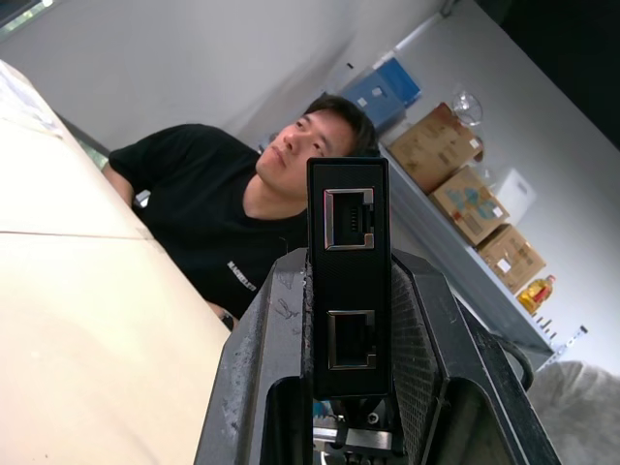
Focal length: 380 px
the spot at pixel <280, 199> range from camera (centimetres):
83.7
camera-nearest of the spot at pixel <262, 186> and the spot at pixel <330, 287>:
spot at pixel <330, 287>
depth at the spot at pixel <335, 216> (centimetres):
9.2
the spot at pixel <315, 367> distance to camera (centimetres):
8.8
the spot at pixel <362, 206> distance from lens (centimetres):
9.2
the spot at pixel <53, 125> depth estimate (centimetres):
62.2
